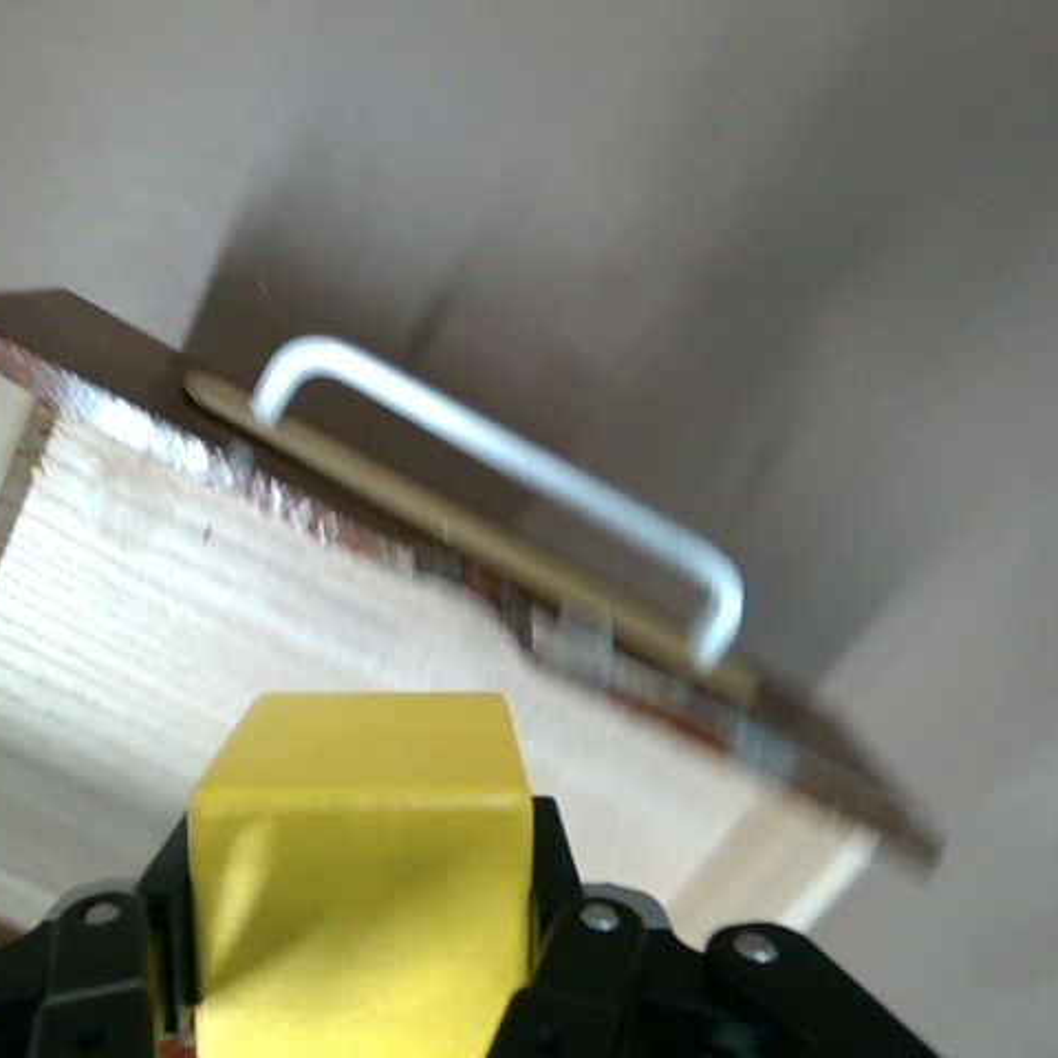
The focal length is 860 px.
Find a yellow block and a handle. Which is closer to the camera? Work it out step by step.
Yellow block: pixel (364, 821), depth ≈ 12.6 cm
Handle: pixel (309, 358), depth ≈ 24.7 cm
Depths: 12.6 < 24.7
Closer to the camera: yellow block
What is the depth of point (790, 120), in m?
0.34
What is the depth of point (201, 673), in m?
0.32
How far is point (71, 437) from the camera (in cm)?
28.9
